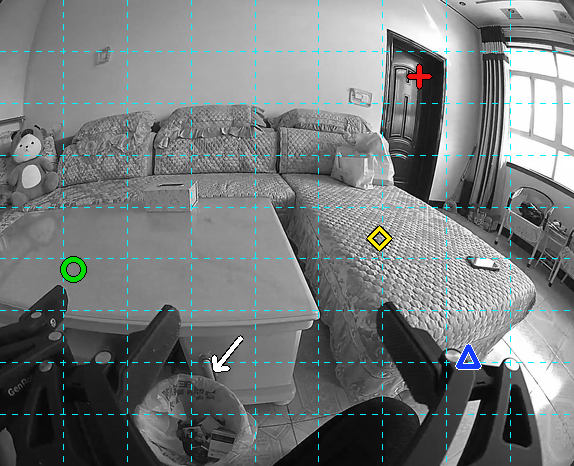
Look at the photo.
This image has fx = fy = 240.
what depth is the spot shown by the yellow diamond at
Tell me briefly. 86.8 centimeters from the camera.
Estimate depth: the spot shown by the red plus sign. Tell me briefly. Somewhere near 224.3 centimeters.
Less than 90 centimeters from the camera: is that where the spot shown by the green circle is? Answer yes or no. Yes
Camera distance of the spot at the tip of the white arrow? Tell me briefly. 50.3 centimeters or so.
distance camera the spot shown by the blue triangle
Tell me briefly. Maybe 56.4 centimeters.
